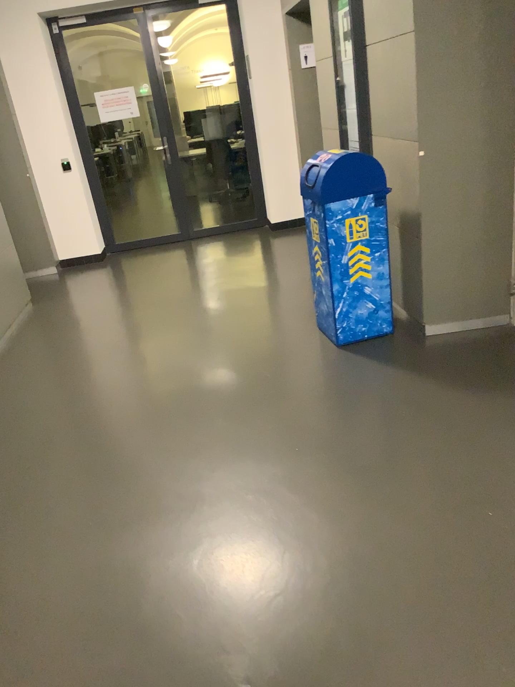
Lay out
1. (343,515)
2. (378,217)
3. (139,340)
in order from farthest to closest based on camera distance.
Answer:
(139,340) → (378,217) → (343,515)

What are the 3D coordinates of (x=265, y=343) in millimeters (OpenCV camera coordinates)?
(58, 47, 3549)

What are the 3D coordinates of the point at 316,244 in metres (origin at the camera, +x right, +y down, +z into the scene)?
(0.35, -0.53, 3.31)

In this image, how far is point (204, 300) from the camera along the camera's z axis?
4.47 m

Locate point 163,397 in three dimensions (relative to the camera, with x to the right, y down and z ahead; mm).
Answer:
(-502, 332, 3080)

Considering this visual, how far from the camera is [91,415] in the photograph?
302 cm

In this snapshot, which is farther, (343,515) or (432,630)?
(343,515)

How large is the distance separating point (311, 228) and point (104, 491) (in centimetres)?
186

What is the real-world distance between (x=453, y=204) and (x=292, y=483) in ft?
5.76

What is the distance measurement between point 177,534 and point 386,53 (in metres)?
2.59

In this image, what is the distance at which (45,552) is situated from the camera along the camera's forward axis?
6.89 ft

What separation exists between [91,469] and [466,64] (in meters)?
2.62

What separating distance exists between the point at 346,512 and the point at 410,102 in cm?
201

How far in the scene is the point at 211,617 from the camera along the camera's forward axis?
1.72 meters

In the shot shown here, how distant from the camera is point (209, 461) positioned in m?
2.48

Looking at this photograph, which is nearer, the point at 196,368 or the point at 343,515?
the point at 343,515

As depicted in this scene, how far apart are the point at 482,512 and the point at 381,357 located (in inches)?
52.2

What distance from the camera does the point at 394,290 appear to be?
12.0 ft

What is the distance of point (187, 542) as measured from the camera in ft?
6.68

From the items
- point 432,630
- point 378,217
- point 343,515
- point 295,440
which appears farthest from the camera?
point 378,217

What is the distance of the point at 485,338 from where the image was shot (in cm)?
322

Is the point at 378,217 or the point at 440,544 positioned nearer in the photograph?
the point at 440,544

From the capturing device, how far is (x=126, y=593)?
6.10 feet
